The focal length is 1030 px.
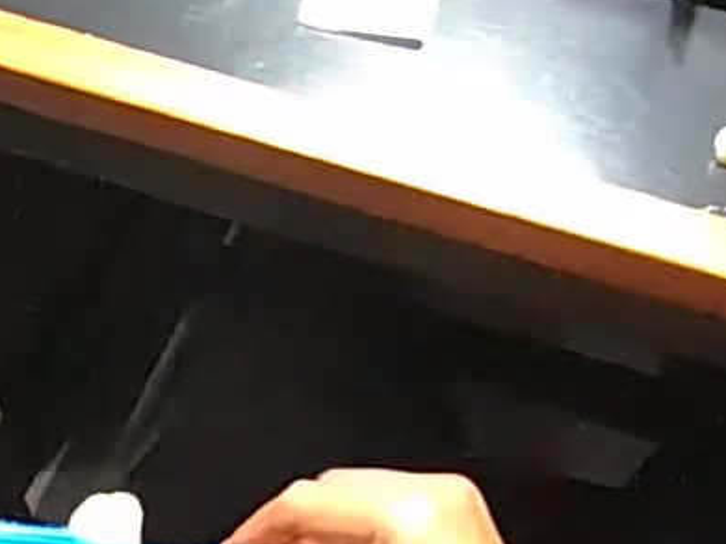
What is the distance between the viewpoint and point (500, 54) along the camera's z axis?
380 millimetres

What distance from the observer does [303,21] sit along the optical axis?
1.250ft

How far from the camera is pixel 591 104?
370mm

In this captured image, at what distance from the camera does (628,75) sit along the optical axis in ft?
1.231

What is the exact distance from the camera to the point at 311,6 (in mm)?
381

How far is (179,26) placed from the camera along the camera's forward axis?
377 mm

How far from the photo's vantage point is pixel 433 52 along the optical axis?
380mm

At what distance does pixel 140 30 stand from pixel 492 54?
0.129 metres

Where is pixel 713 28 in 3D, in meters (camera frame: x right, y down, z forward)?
(0.134, -0.093, 0.393)

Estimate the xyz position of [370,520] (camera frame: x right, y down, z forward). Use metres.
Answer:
(0.003, 0.086, 0.356)

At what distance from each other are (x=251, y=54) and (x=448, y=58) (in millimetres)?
72

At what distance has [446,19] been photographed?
15.21 inches

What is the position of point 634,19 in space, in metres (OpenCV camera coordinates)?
(0.103, -0.096, 0.392)

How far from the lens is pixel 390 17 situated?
15.11 inches

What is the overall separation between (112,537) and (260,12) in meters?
0.199
